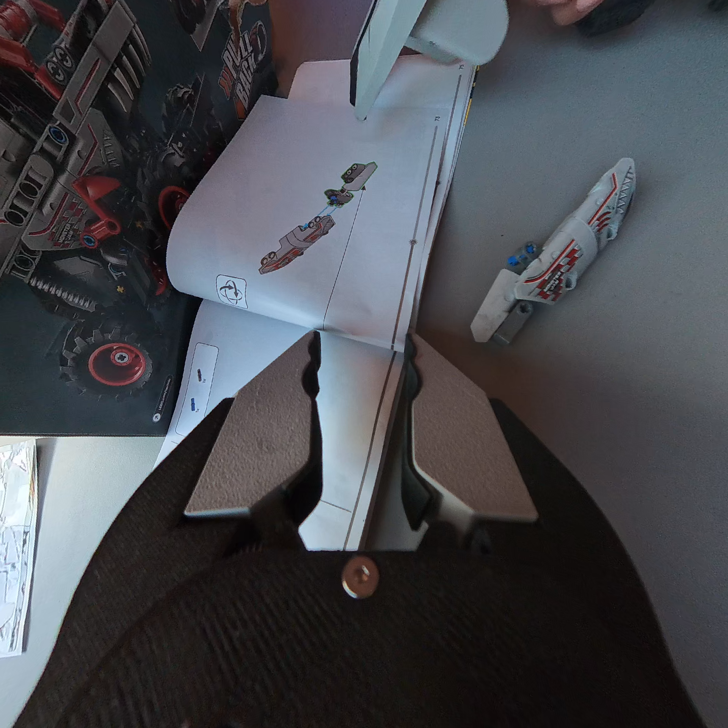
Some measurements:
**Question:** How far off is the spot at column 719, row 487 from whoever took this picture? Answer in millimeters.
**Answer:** 123

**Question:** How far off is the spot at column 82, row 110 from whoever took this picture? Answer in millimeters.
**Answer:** 118

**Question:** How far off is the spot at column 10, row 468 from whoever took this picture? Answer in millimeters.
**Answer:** 198

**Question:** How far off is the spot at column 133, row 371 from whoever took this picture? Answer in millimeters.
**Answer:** 153

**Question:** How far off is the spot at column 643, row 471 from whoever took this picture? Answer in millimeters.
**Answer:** 130

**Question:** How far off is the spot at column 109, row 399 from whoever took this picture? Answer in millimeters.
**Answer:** 144

